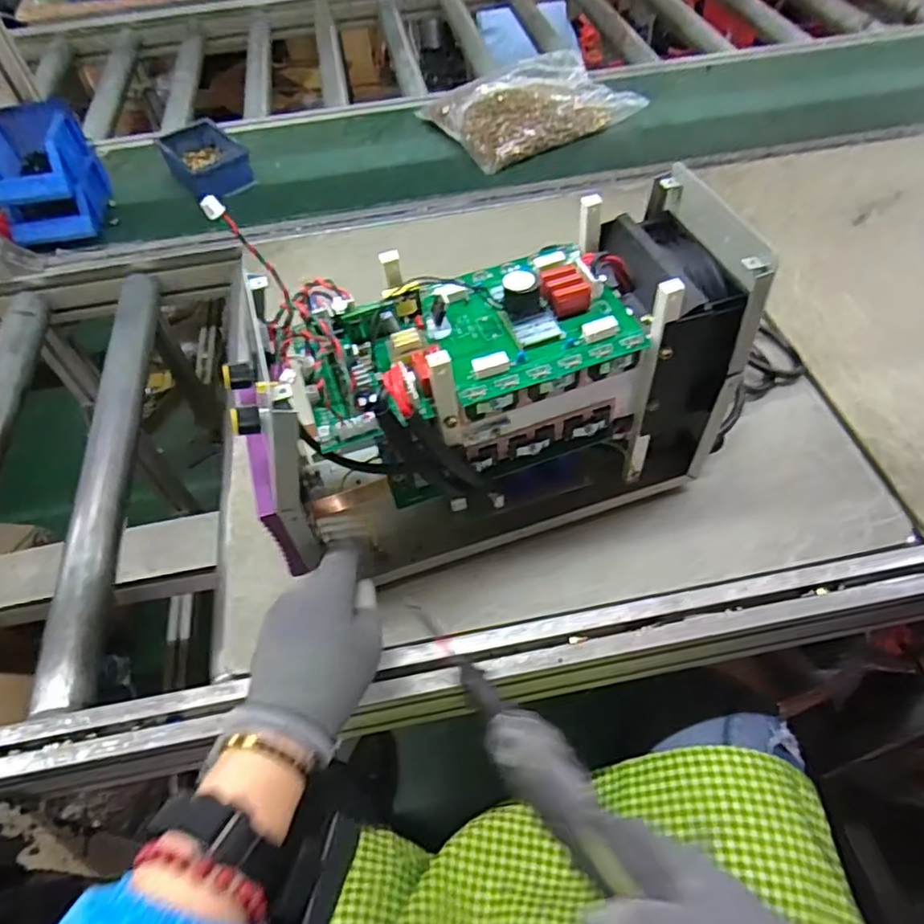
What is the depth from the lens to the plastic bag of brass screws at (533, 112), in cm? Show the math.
Edge pixels: (418, 114), (648, 101)
True size across the line of sight ≈ 36.6 cm
Apparent size = √((648 − 418)² + (114 − 101)²) = 230 px
Focal length ≈ 620 px
Distance from the camera = focal length × true size / apparent size = 620 × 36.6 / 230 = 98.7 cm
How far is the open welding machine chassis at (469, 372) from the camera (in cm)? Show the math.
Edge pixels: (229, 417), (768, 297)
True size across the line of sight ≈ 43.8 cm
Apparent size = √((768 − 229)² + (417 − 297)²) = 552 px
Distance from the camera = focal length × true size / apparent size = 620 × 43.8 / 552 = 49.2 cm
